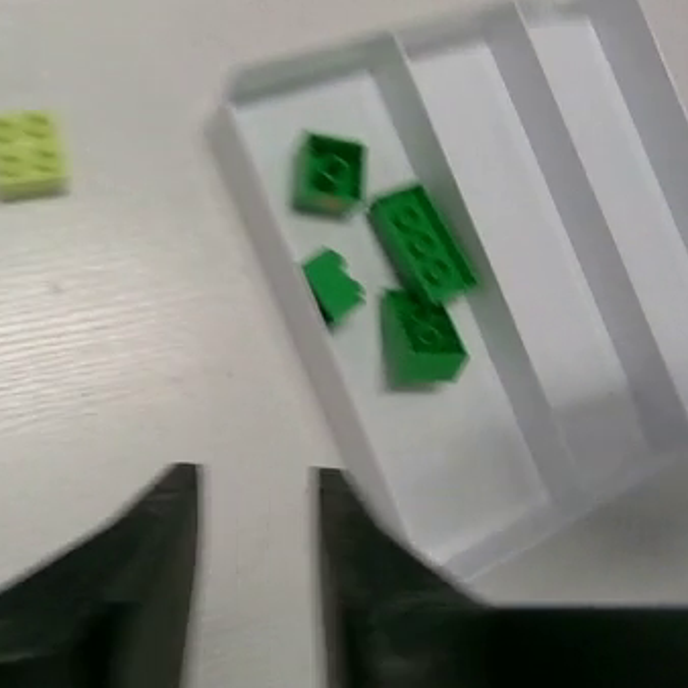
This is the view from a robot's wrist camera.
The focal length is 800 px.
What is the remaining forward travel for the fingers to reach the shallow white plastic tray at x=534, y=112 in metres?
0.330 m
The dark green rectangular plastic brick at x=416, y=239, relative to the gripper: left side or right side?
right
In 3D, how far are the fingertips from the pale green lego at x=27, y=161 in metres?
0.260 m
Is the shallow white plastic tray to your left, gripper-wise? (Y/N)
N
